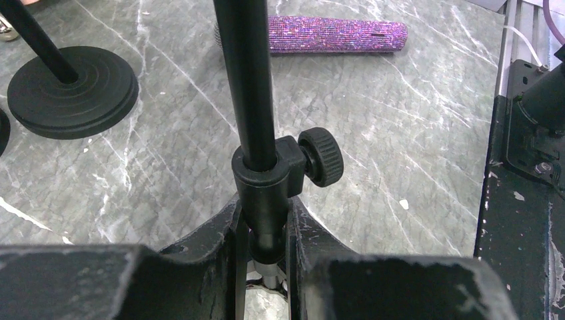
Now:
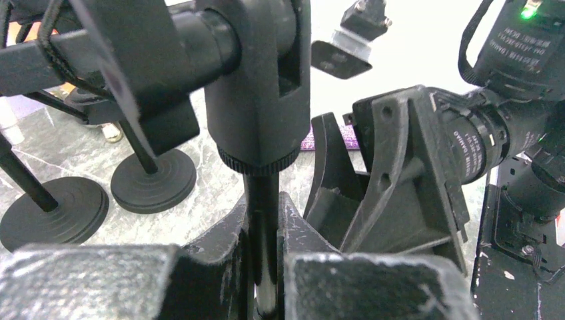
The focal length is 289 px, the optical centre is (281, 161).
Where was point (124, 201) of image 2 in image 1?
[32, 122]
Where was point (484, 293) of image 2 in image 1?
[493, 216]
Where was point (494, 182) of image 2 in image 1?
[504, 93]
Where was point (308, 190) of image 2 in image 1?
[288, 103]
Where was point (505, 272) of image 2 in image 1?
[515, 193]
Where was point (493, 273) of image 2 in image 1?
[502, 194]
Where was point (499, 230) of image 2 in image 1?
[511, 147]
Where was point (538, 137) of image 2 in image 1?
out of view
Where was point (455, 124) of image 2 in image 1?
out of view
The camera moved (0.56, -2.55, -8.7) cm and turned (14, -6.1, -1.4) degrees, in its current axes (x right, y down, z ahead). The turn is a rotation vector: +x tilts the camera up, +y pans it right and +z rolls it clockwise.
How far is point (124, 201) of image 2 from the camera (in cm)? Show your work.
In image 1: (32, 122)
Lens distortion: small
Without the rotation = (32, 122) rotated by (-14, 6.1, 1.4) degrees = (82, 188)
Disparity in x = 82 - 124 = -42 px
Pixels from centre = 82 - 281 = -199 px
Depth = (focal length × move right - pixels from centre × move ahead) / disparity = (289 × 0.56 - (-199) × (-8.7)) / (-42) = (161.84 - 1731.3) / (-42) = -1569.46 / (-42) = 37.4 cm
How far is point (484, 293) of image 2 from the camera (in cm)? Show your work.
In image 1: (493, 216)
Lens distortion: small
Without the rotation = (493, 216) rotated by (-14, 6.1, 1.4) degrees = (565, 311)
Disparity in x = 565 - 484 = 81 px
Pixels from centre = 565 - 281 = 284 px
Depth = (focal length × move right - pixels from centre × move ahead) / disparity = (289 × 0.56 - 284 × (-8.7)) / 81 = (161.84 - (-2470.8)) / 81 = 2632.64 / 81 = 32.5 cm
